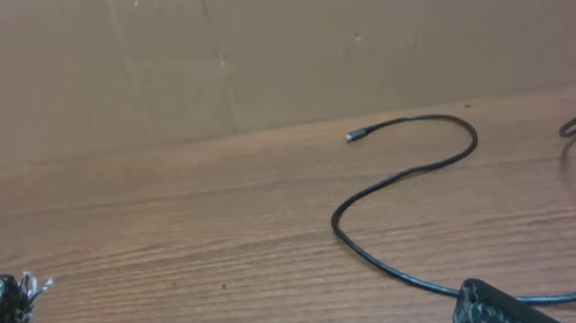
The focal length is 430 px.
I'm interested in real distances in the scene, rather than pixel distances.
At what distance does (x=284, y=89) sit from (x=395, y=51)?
15.9 cm

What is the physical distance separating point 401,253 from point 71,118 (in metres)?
0.562

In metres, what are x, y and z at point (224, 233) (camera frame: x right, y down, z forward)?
(-0.066, 0.073, 0.439)

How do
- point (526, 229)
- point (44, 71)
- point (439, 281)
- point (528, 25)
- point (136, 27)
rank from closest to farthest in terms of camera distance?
point (439, 281)
point (526, 229)
point (528, 25)
point (136, 27)
point (44, 71)

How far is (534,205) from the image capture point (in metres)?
0.392

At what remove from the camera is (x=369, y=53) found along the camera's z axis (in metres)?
0.587

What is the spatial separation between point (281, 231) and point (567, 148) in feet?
0.980

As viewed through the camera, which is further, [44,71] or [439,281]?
[44,71]

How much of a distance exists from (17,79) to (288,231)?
1.739 ft

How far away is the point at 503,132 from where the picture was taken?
50.8 centimetres

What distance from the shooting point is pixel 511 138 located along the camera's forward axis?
19.42 inches

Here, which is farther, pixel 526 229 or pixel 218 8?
pixel 218 8

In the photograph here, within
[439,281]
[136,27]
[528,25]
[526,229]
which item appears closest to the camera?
[439,281]

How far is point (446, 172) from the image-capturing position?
0.460 metres

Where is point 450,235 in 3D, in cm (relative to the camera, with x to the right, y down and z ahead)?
(13.4, 6.2, 37.7)

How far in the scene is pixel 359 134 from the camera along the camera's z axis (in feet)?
1.857

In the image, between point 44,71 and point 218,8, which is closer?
point 218,8

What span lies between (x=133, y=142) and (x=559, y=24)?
2.013 ft

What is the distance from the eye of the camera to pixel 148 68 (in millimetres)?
623

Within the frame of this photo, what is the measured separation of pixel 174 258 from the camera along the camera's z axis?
1.373 feet

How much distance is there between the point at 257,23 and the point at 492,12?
0.296 metres

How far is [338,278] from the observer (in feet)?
1.169

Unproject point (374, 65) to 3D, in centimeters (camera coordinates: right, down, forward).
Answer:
(11.5, -13.0, 59.3)
